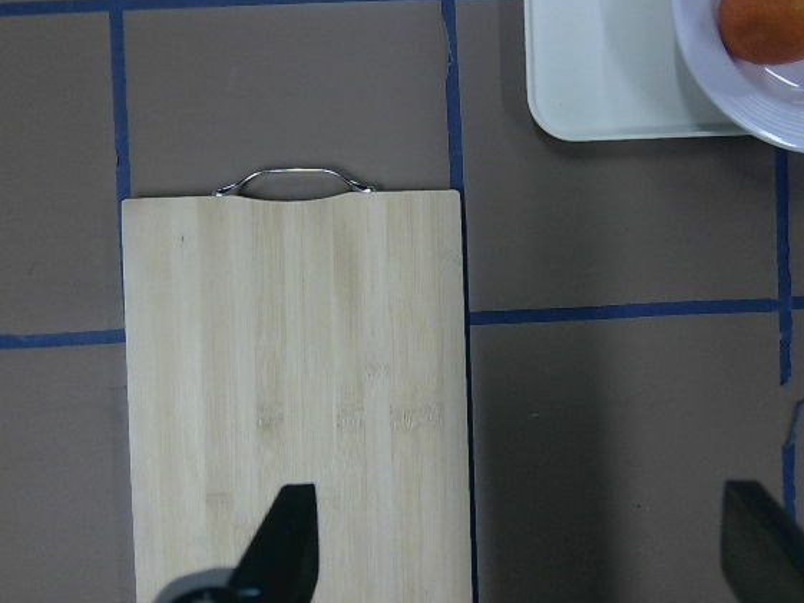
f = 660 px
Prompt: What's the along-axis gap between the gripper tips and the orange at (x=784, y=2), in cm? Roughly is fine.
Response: The orange at (x=784, y=2): 28 cm.

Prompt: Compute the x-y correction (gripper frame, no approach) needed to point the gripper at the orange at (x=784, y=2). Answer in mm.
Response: It's 186 mm to the right and 190 mm up in the gripper's frame.

